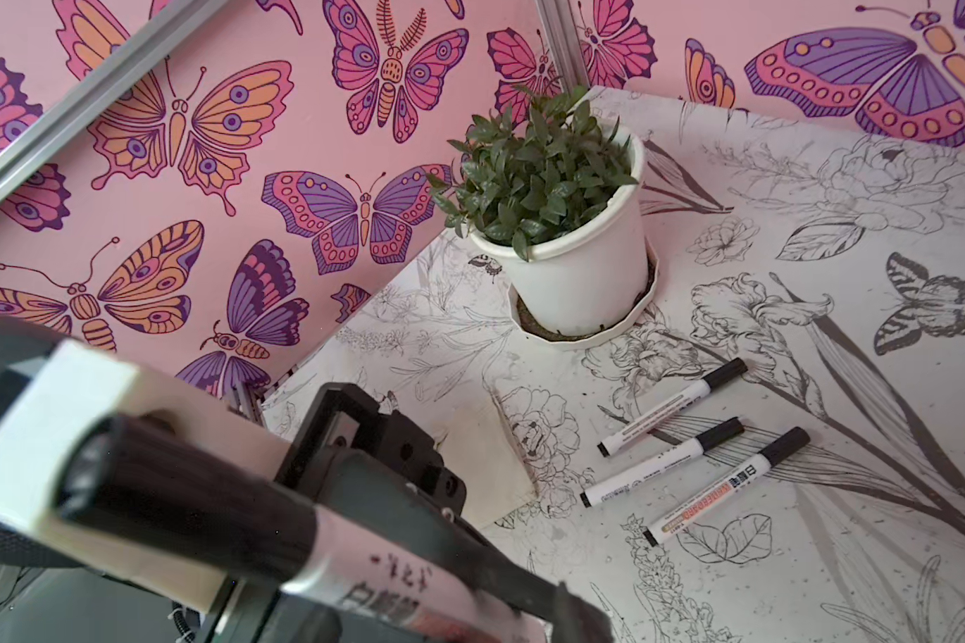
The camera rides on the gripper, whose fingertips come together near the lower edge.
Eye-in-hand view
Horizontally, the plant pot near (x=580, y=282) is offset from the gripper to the right.
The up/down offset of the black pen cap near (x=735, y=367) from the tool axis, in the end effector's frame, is 4.0in down.
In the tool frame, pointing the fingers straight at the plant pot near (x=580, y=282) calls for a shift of 5.1in right and 2.1in down.
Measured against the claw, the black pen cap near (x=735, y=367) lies right.
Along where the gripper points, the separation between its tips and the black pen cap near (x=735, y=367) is 11.4in.
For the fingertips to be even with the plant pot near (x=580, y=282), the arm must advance 13.9in.
